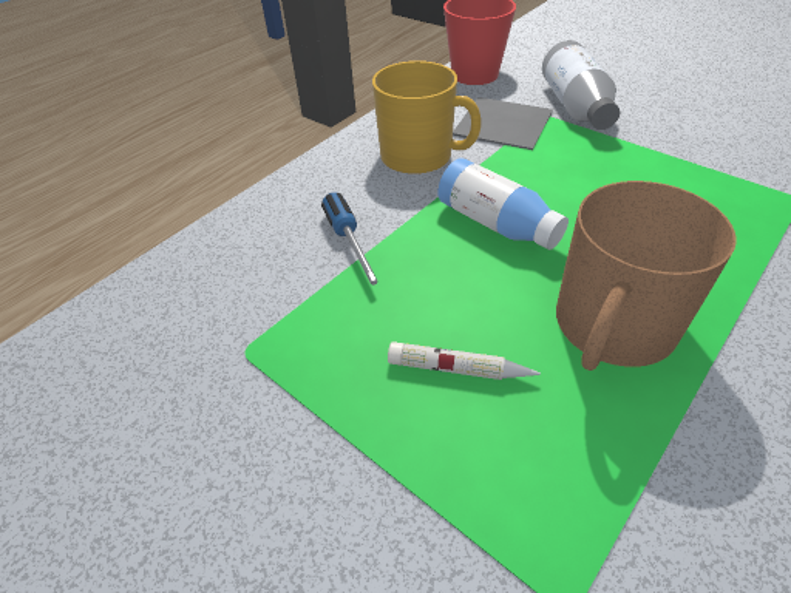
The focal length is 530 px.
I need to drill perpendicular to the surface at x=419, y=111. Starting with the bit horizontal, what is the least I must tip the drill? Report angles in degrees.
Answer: Roughly 2°.
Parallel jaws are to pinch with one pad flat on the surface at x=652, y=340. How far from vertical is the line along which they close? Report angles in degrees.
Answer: Roughly 88°.
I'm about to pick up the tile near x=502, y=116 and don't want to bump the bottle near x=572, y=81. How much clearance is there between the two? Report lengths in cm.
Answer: Roughly 1.1cm.
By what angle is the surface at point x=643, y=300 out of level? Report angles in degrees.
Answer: Roughly 89°.
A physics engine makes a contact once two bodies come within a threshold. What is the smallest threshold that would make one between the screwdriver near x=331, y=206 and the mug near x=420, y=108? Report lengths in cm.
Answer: Roughly 7.9cm.
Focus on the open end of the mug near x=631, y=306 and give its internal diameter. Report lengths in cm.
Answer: Roughly 9.0cm.
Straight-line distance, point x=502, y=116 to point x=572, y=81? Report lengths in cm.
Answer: Roughly 8.2cm.
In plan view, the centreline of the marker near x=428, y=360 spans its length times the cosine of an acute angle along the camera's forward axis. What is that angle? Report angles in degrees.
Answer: Roughly 76°.
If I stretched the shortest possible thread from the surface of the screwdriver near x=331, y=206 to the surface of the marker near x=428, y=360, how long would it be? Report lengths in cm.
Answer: Roughly 6.2cm.
